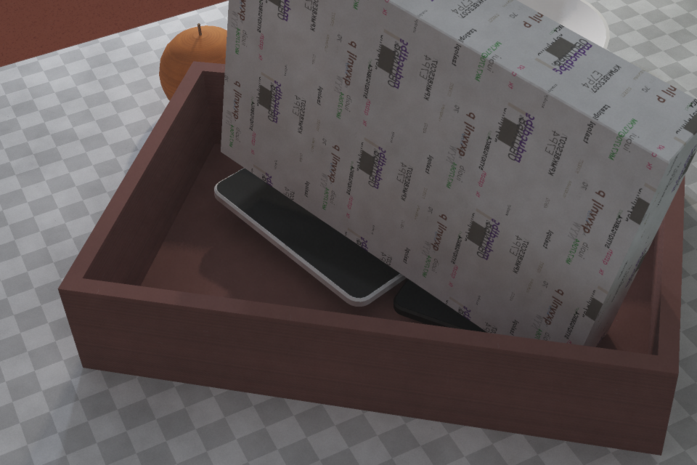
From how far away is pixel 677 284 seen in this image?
0.69 m

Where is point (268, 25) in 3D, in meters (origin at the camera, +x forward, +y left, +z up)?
(0.717, 0.050, 0.130)

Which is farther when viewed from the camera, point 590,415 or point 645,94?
point 590,415

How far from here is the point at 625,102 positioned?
60.6 cm

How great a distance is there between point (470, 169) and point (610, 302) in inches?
4.70

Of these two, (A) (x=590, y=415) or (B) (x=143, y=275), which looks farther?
(B) (x=143, y=275)

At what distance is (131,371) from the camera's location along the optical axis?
29.88 inches

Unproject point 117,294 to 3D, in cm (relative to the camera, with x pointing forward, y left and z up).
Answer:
(71.2, 14.4, -3.9)

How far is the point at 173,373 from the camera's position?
2.458ft

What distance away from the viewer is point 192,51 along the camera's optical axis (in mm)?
926

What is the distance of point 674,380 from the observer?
0.64m

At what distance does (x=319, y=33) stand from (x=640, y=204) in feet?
0.72

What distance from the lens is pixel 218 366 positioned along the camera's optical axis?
73.3 cm

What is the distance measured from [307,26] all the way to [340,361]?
0.676ft

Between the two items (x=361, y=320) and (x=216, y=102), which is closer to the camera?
(x=361, y=320)

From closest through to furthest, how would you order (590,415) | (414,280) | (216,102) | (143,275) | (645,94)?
1. (645,94)
2. (590,415)
3. (414,280)
4. (143,275)
5. (216,102)

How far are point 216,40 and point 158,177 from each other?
0.16m

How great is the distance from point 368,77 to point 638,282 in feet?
0.84

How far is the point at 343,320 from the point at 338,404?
0.07 metres

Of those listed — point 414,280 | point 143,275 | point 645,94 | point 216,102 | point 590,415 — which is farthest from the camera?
point 216,102

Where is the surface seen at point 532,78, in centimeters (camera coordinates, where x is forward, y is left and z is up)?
(61.0, -9.9, 8.3)

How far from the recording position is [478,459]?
2.280 ft

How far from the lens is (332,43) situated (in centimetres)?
68.9
